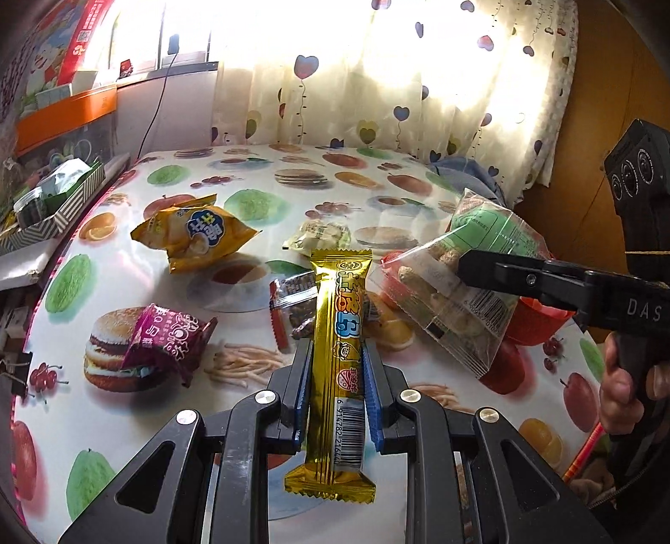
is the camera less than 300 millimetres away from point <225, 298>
Yep.
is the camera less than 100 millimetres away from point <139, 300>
Nope.
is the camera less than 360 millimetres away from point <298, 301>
Yep.
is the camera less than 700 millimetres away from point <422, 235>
Yep.
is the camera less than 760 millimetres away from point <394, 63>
Yep.
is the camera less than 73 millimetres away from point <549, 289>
Nope.
